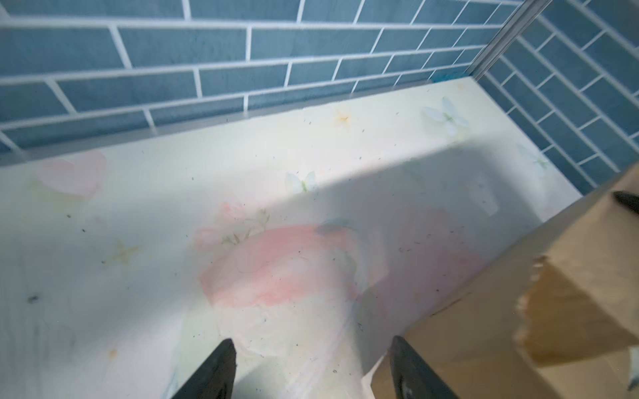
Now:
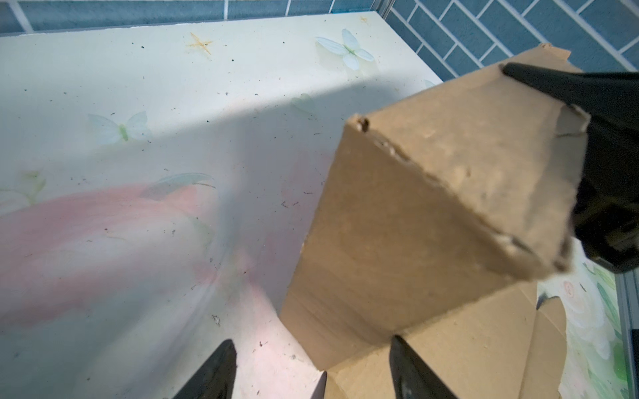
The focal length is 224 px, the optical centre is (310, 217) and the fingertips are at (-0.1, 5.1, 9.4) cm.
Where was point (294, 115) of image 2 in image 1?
[405, 176]
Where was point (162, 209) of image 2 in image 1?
[326, 243]
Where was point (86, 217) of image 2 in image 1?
[289, 242]
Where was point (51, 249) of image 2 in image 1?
[275, 260]
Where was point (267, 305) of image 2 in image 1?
[391, 324]
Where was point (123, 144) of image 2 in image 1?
[304, 194]
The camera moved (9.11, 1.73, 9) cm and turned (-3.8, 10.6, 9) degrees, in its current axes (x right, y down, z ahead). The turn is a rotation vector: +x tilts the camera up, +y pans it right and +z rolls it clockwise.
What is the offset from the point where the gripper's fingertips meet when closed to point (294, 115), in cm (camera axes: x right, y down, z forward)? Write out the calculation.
Same point in image 1: (405, 176)
Lens distortion: small
Corrected for the turn = (405, 176) rotated by (3.8, -10.6, -9) degrees = (352, 152)
Shift in x = 352 - 294 = 58 px
Pixels from centre = 352 - 310 = 42 px
Depth = (focal length * move right - pixels from centre * move ahead) / shift = (224 * 9.11 - 42 * 9) / 58 = (2040.64 - 378) / 58 = 1662.64 / 58 = 28.7 cm
Right of the camera ≈ -2.1 cm
Down from the camera ≈ -12.2 cm
Offset = (right, down, depth) - fingertips = (-2.1, -12.2, 28.7) - (-0.1, 5.1, 9.4) = (-2.0, -17.3, 19.3) cm
Is that point where the fingertips would close? no
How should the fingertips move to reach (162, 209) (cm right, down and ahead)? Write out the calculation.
Same point in image 1: (326, 243)
Lens distortion: small
Corrected for the turn = (326, 243) rotated by (3.8, -10.6, -9) degrees = (287, 229)
Shift in x = 287 - 162 = 125 px
Pixels from centre = 287 - 310 = -23 px
Depth = (focal length * move right - pixels from centre * move ahead) / shift = (224 * 9.11 - (-23) * 9) / 125 = (2040.64 - (-207)) / 125 = 2247.64 / 125 = 18.0 cm
Right of the camera = (x - centre x) * depth / focal length = (162 - 310) * 18.0 / 224 = -11.9 cm
Down from the camera = (y - centre y) * depth / focal length = (209 - 217) * 18.0 / 224 = -0.6 cm
Offset = (right, down, depth) - fingertips = (-11.9, -0.6, 18.0) - (-0.1, 5.1, 9.4) = (-11.8, -5.7, 8.6) cm
Is that point where the fingertips would close? no
